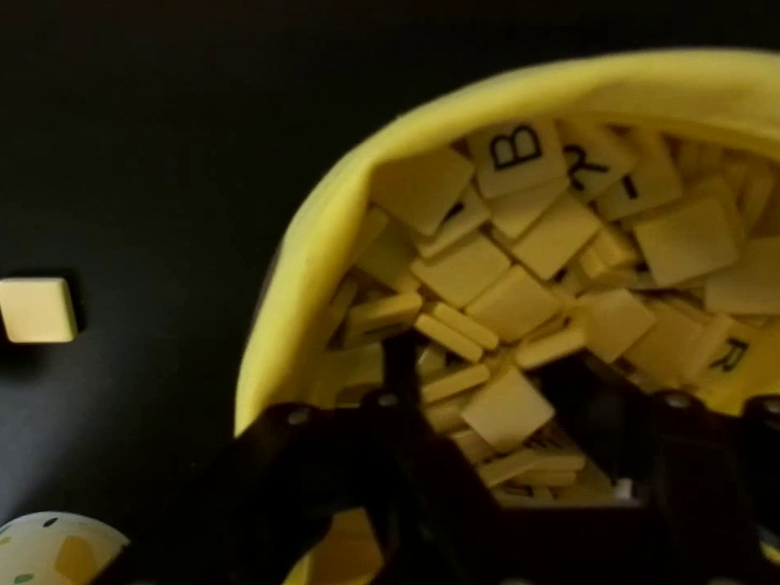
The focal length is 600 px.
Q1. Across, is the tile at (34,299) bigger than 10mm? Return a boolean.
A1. true

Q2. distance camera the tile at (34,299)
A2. Around 167mm.

